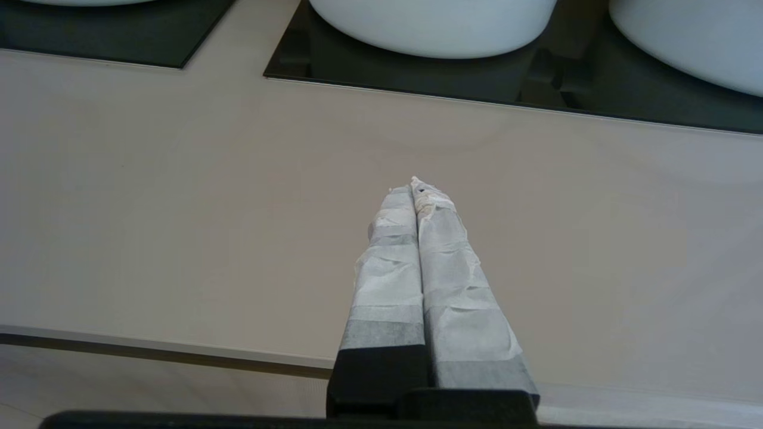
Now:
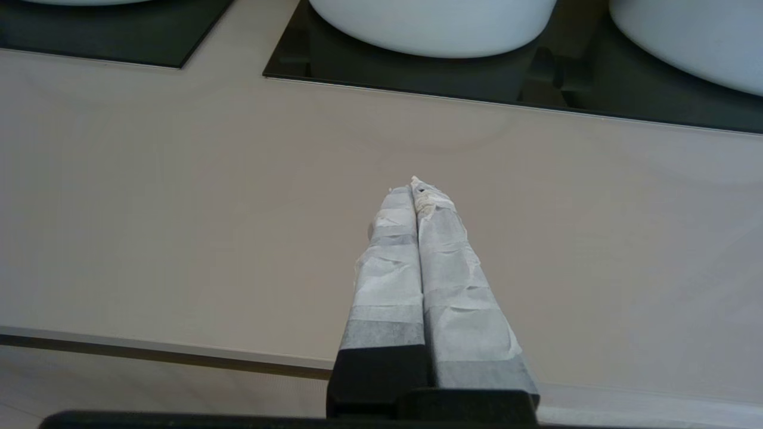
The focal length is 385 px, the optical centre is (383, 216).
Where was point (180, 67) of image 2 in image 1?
[181, 67]
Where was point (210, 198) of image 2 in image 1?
[211, 198]
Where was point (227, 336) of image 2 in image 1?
[229, 335]
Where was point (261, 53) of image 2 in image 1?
[262, 54]
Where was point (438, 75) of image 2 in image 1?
[438, 76]
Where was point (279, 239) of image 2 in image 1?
[280, 239]
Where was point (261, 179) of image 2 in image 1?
[262, 180]
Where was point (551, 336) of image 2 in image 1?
[550, 336]
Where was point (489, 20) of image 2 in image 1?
[488, 21]
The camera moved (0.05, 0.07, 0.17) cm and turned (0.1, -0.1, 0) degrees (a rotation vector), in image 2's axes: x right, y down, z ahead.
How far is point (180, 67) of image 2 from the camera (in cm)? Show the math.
Same point in image 1: (181, 67)
Lens distortion: small
Corrected for the turn = (181, 67) rotated by (-0.1, 0.1, 0) degrees = (182, 68)
Parallax in x = 182 - 180 = 2 px, too small to triangulate
Estimated depth ~ 37.6 cm
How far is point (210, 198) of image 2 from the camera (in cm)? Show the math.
Same point in image 1: (211, 198)
Lens distortion: small
Corrected for the turn = (211, 198) rotated by (-0.1, 0.1, 0) degrees = (212, 199)
Parallax in x = 212 - 210 = 2 px, too small to triangulate
Estimated depth ~ 28.4 cm
